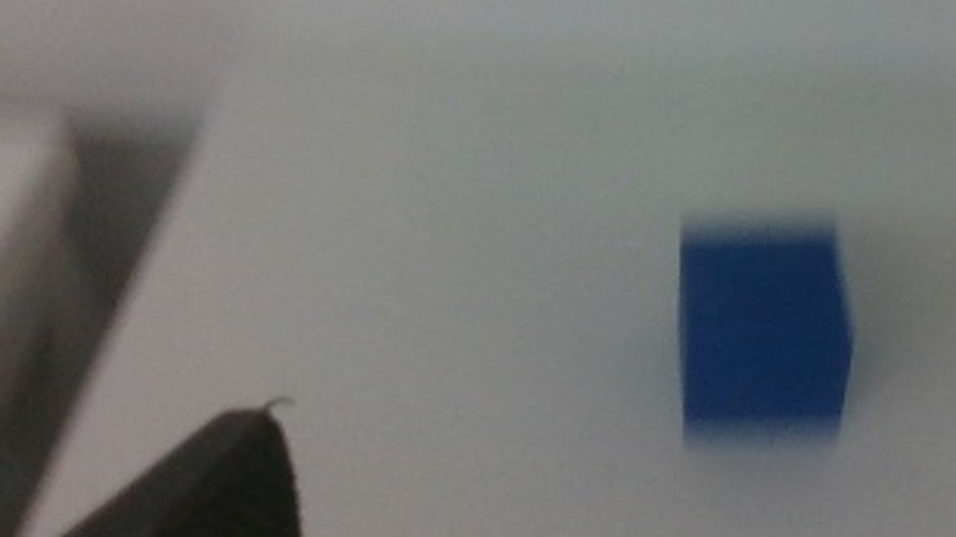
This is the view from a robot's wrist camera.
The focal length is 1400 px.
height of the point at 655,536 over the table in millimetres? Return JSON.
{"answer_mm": 0}
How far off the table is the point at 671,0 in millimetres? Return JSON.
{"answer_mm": 33}
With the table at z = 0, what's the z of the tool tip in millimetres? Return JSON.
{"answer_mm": 280}
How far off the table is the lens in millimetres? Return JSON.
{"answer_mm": 386}
